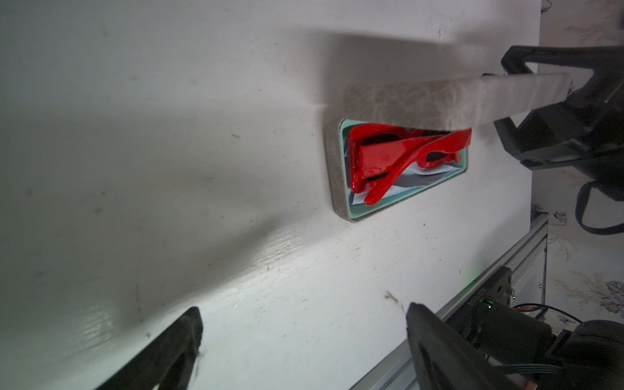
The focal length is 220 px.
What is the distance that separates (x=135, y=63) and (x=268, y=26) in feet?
0.224

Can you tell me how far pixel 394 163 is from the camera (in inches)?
5.85

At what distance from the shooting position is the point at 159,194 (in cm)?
10.4

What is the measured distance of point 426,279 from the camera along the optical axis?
0.749ft

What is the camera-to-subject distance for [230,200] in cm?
12.0

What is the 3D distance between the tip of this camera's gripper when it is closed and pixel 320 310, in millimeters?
72

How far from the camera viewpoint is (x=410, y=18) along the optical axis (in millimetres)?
178

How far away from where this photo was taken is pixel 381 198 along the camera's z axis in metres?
0.163

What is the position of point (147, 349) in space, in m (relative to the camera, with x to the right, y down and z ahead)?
(-0.052, 0.047, 0.070)

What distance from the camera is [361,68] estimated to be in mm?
156

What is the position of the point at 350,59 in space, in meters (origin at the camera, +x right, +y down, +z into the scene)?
(0.028, -0.086, 0.150)

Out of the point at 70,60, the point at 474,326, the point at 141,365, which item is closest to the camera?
the point at 141,365

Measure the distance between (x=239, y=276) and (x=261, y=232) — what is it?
0.026 meters

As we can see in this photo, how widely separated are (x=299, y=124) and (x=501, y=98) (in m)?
0.100

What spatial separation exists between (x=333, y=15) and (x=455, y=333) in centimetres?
17.0

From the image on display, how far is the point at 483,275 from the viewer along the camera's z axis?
11.77 inches

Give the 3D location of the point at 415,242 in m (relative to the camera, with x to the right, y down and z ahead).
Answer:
(0.104, 0.046, 0.212)

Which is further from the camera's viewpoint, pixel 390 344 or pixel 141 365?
pixel 390 344

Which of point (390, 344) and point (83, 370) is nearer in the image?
point (83, 370)

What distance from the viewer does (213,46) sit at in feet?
0.357

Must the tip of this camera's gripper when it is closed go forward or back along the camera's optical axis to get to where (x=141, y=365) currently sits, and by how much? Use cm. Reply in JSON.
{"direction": "back", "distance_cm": 3.1}

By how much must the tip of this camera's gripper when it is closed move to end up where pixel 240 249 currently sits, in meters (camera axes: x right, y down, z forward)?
(-0.039, -0.019, 0.031)

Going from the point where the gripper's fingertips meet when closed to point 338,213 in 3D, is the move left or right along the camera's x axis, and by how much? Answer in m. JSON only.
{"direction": "right", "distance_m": 0.021}

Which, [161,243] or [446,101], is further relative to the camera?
[161,243]

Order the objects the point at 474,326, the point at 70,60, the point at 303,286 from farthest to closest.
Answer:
the point at 474,326 → the point at 303,286 → the point at 70,60

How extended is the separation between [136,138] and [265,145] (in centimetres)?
6.0

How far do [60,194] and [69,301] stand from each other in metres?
0.043
